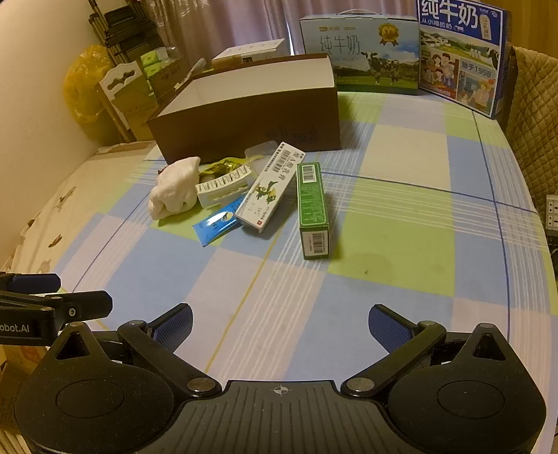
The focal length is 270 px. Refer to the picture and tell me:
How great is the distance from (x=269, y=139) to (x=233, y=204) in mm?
139

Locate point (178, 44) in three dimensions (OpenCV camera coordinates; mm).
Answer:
(-739, -1351, 1569)

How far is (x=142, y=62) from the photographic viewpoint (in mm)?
1267

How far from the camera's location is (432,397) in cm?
4.5

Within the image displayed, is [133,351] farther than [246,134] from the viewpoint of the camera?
No

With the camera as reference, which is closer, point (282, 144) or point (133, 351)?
point (133, 351)

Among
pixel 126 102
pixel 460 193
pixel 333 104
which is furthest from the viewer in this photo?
pixel 126 102

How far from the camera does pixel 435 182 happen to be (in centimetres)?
35.8

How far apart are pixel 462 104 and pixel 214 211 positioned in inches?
24.21

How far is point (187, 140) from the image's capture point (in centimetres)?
45.9

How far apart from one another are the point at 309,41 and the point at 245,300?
584mm

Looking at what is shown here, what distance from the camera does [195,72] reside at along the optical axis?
1.164 meters

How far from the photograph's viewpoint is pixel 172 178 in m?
0.374

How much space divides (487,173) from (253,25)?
5.265 feet

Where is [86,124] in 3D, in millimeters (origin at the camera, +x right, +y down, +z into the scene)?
(-1243, -683, 1342)

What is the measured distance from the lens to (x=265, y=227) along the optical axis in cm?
35.8

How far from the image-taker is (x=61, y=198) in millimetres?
1211

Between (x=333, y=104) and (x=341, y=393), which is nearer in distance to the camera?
(x=341, y=393)

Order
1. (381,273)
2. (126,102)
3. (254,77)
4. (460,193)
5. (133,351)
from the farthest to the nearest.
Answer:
1. (126,102)
2. (254,77)
3. (460,193)
4. (381,273)
5. (133,351)

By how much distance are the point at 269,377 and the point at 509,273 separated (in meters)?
0.302

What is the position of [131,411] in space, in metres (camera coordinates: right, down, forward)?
(-0.031, 0.038, 0.041)

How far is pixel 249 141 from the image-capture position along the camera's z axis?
45.5 cm

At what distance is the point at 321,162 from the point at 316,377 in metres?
0.324
